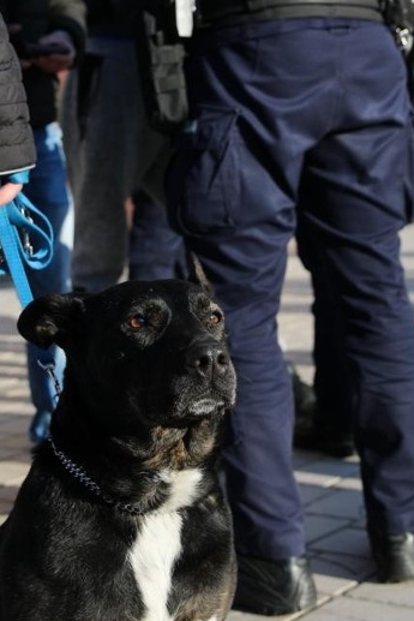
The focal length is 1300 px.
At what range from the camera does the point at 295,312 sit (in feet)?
27.2

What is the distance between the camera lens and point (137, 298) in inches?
76.1

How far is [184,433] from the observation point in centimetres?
196

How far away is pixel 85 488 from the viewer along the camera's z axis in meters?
1.94

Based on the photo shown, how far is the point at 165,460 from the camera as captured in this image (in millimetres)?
1948

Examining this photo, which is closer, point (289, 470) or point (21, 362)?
point (289, 470)

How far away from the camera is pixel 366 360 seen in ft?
10.5

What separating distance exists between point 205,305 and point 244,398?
42.3 inches

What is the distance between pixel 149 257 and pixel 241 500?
1.67 meters

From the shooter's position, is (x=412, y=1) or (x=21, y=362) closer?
(x=412, y=1)

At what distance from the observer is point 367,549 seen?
138 inches

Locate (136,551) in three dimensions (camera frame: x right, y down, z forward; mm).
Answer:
(-104, 348, 1942)

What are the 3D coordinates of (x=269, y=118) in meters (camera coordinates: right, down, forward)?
(0.14, -0.44, 2.95)

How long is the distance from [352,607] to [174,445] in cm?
129

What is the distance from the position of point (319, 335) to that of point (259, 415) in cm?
136

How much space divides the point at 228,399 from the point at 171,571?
0.92 ft

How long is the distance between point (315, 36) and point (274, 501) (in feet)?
3.52

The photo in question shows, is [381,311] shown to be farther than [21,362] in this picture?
No

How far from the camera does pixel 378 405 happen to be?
3193 millimetres

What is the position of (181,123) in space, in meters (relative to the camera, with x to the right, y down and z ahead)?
(-0.06, -0.45, 3.10)

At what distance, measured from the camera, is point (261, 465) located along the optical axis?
10.0 ft
